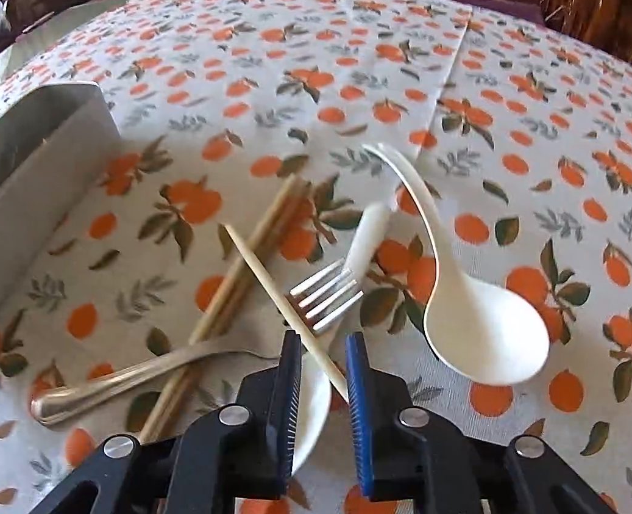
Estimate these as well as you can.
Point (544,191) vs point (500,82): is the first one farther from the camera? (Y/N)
N
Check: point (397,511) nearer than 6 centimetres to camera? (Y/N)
N
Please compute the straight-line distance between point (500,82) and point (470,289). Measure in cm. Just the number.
24.8
